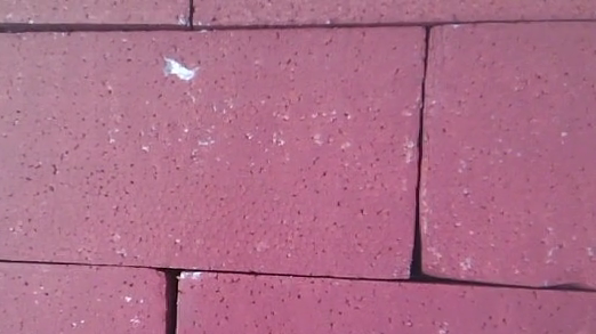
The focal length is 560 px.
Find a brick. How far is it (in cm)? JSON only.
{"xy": [508, 192], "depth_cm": 25.5}
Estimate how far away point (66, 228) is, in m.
0.291
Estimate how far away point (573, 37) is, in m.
0.250
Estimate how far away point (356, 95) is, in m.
0.266
